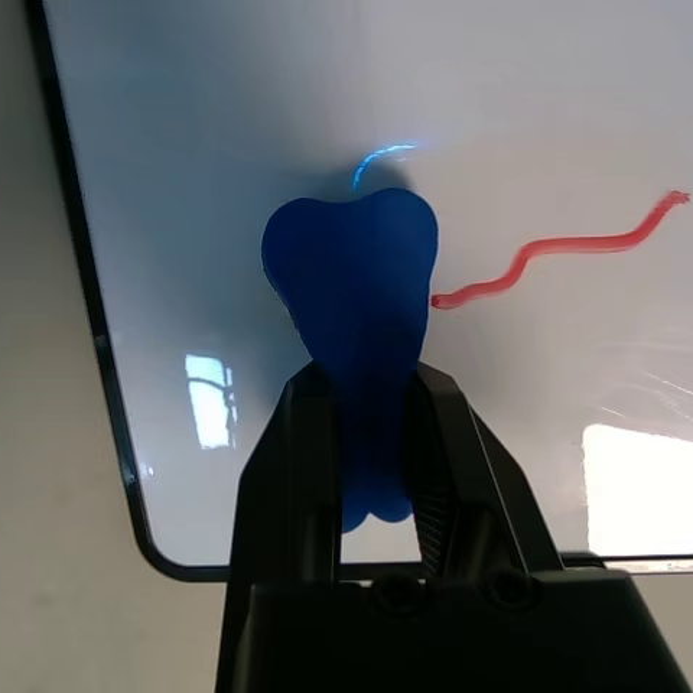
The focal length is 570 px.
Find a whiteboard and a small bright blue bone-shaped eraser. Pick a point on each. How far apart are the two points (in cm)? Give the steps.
Whiteboard: pixel (651, 378), depth ≈ 16.2 cm
Small bright blue bone-shaped eraser: pixel (350, 266), depth ≈ 12.5 cm
Offset across the image ≈ 9.0 cm
Depth offset = 16.2 - 12.5 = 3.7 cm
Straight-line distance = √(offset across the image² + depth offset²) = √(9.0² + 3.7²) = 9.7 cm
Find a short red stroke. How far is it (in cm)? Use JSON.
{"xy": [578, 244], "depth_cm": 15.0}
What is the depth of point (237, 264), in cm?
15.1
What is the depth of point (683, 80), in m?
0.137
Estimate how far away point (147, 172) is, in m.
0.144
